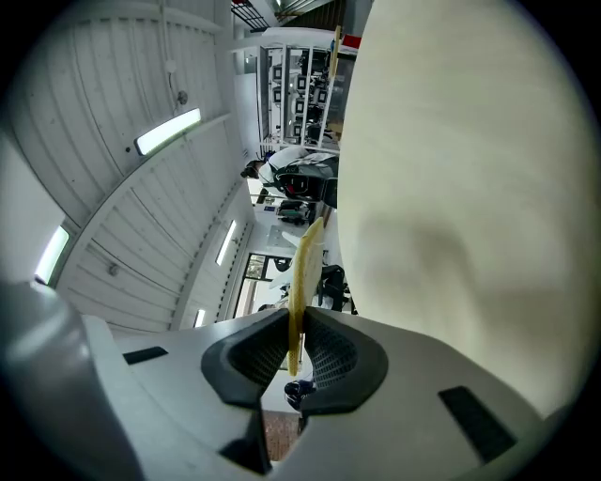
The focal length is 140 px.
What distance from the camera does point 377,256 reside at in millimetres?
274

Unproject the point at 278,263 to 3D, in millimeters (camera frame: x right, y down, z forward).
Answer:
(-245, 298, 1700)

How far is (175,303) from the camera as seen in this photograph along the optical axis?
6.352 ft

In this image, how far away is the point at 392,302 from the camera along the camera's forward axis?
0.20m

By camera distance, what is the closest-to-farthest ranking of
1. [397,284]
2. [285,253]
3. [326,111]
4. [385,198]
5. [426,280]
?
[426,280] → [397,284] → [385,198] → [326,111] → [285,253]

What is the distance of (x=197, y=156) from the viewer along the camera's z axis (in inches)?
83.92

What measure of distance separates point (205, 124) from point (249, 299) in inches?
182.60

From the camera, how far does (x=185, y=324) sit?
213.7 cm

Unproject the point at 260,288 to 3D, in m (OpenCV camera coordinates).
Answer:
(-1.254, 1.650, 4.474)

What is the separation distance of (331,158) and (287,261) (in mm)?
1162

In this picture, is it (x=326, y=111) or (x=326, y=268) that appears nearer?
(x=326, y=268)

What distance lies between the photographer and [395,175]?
0.22 m

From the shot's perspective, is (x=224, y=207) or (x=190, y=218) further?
(x=224, y=207)

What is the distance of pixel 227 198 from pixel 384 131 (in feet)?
13.41

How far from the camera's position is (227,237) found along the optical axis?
3.21m

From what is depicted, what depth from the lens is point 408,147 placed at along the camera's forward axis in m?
0.18

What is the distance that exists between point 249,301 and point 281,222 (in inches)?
121.89
